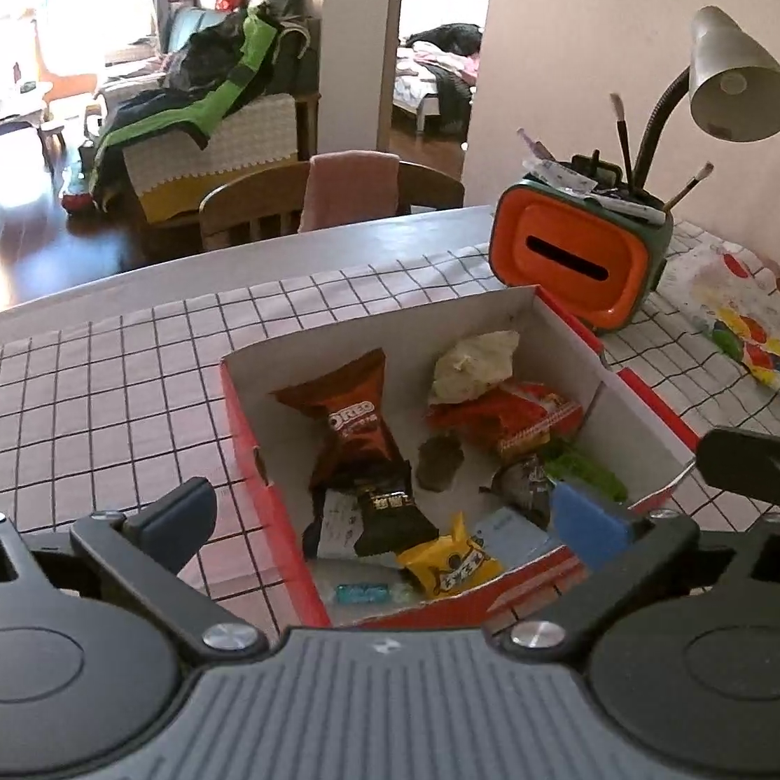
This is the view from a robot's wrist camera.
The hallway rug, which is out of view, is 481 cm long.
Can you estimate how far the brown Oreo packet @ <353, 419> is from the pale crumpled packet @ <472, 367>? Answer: ~10.7 cm.
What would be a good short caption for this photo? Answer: Gripper above a box of snacks
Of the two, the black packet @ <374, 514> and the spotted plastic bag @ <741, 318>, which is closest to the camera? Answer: The black packet.
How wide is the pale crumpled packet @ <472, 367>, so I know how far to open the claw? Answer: ~7.0 cm.
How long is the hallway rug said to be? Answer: 481 cm
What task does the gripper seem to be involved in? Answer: It seems to be picking up or placing small packets in an open box on the table.
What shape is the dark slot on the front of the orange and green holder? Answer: Long and narrow, with rounded ends
